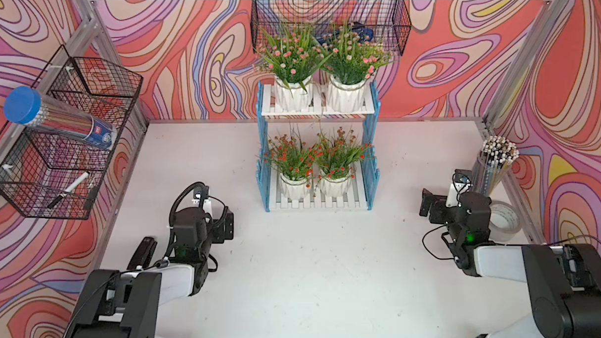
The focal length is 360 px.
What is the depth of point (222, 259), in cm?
91.6
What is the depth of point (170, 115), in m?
1.25
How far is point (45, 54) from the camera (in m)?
0.77
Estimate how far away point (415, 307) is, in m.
0.85
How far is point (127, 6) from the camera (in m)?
0.95
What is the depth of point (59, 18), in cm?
84.3
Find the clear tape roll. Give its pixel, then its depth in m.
(504, 218), 0.987 m
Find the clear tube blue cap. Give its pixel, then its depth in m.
(24, 105), 0.638 m
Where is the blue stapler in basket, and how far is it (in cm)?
(363, 32), 87.3 cm
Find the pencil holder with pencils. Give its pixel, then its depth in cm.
(497, 153), 90.0 cm
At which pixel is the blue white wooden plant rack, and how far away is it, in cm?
(321, 157), 92.8 cm
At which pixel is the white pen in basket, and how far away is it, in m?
(84, 177), 0.762 m
